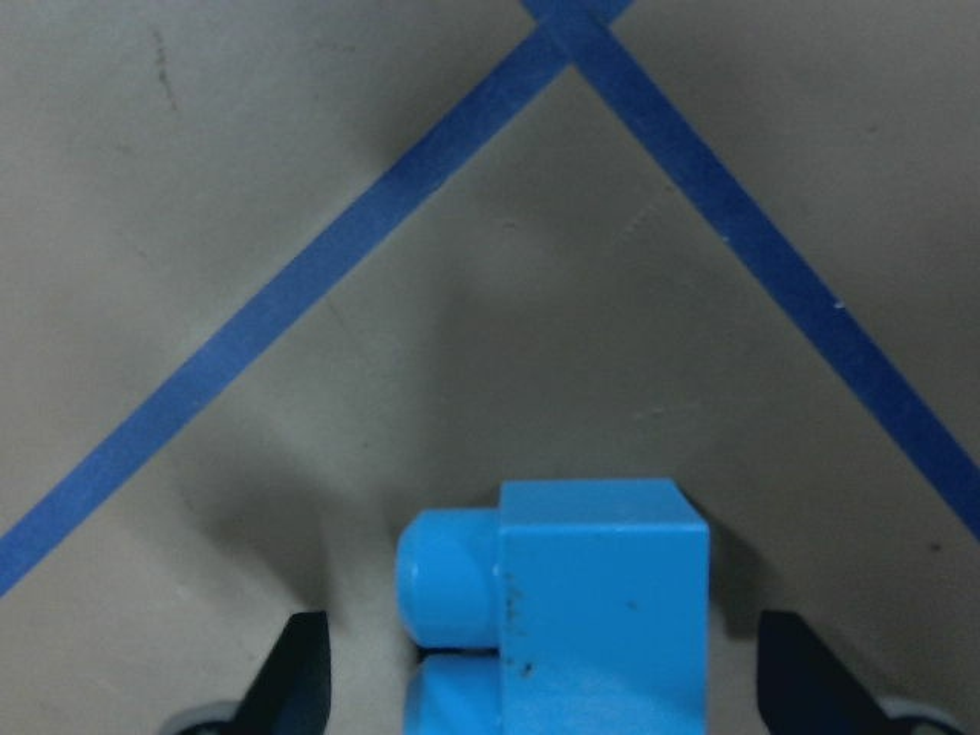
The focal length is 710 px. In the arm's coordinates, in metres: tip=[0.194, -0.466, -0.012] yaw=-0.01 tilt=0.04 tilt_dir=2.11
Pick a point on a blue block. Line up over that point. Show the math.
Blue block: at (605, 582)
Spot straight below the gripper: (549, 625)
Error right in the picture ~ 0.009 m
Error up in the picture ~ 0.023 m
Picture right, in the arm's axes = (cos(yaw), sin(yaw)) = (cos(-0.01), sin(-0.01)) = (1.000, -0.010)
Picture up, in the arm's axes = (-sin(yaw), cos(yaw)) = (0.010, 1.000)
Move = error right * picture right + error up * picture up = 0.009 * (1.000, -0.010) + 0.023 * (0.010, 1.000) = (0.009, 0.023) m
Goal = tip + move = (0.194, -0.466) + (0.009, 0.023) = (0.203, -0.443) m
Length of the move = sqrt(0.009**2 + 0.023**2) = 0.025 m
Lined up before moving (within 0.02 m)? 0.025 >= 0.02, so no
